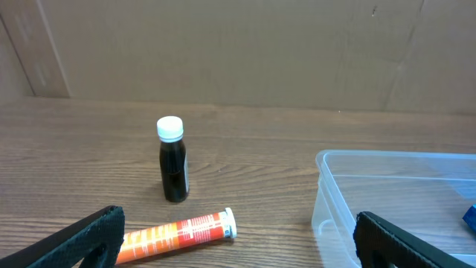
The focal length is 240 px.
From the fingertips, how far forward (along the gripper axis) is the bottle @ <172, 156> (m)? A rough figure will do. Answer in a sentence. In the pointing direction, the distance still to close between the jaws and the bottle @ <172, 156> is 0.18 meters.
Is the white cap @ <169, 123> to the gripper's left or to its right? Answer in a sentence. Compared with the jaws, the white cap @ <169, 123> is off to the left.
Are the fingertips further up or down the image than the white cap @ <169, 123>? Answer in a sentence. In the image, the fingertips appear further down.
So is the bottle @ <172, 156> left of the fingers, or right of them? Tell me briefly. Measured against the claw, the bottle @ <172, 156> lies left.
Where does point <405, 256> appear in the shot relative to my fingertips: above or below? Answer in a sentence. In the shot, point <405, 256> is below the fingertips.
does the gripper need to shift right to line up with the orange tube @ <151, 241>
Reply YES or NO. NO
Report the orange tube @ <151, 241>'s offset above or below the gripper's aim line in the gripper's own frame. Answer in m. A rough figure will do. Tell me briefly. You'd move 0.13 meters down.
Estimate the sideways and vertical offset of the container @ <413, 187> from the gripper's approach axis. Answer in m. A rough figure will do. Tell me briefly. You'd move 0.21 meters right and 0.11 meters down.
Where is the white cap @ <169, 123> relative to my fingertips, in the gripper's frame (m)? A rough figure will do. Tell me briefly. It's 0.08 meters left, 0.04 meters down and 0.19 meters forward.
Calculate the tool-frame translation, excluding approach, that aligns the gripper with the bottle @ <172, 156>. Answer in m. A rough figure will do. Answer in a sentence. It's 0.08 meters left and 0.08 meters down in the gripper's frame.
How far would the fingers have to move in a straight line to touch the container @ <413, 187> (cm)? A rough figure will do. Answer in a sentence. The distance separating the container @ <413, 187> from the fingertips is 29 centimeters.
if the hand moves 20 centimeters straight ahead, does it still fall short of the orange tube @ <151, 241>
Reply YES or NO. NO
